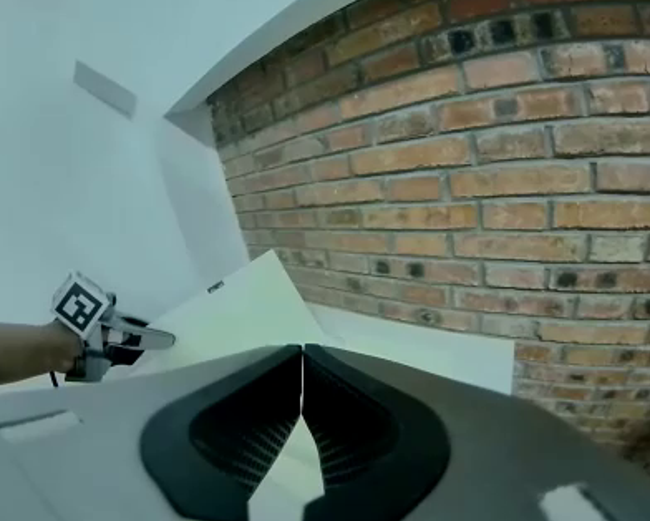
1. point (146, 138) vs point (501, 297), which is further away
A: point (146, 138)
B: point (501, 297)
A
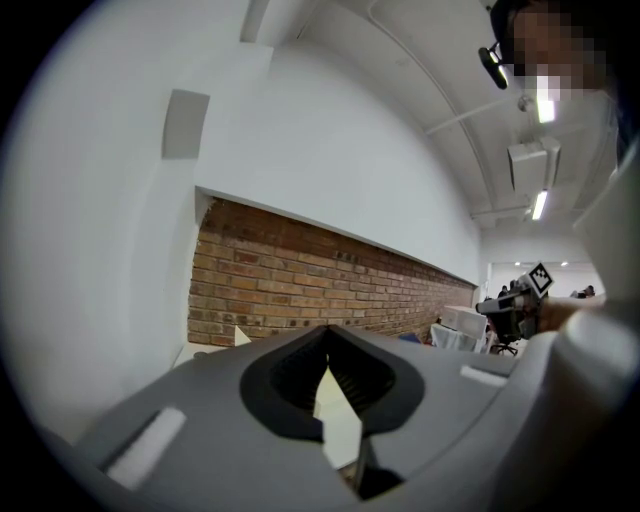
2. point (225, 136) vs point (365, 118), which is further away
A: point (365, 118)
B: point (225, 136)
A
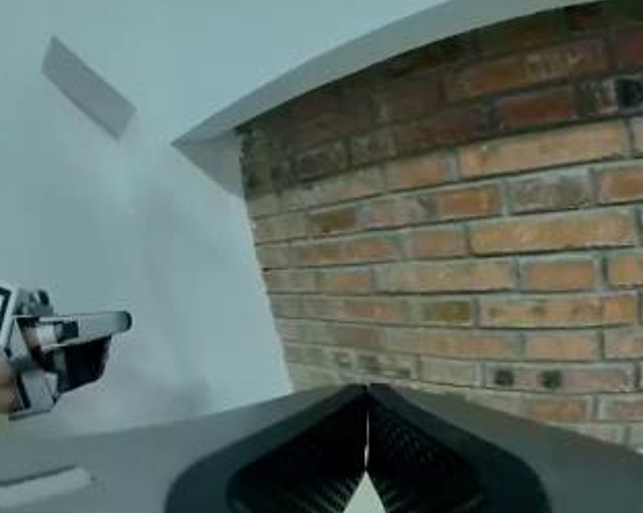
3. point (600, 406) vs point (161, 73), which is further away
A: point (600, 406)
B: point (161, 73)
B
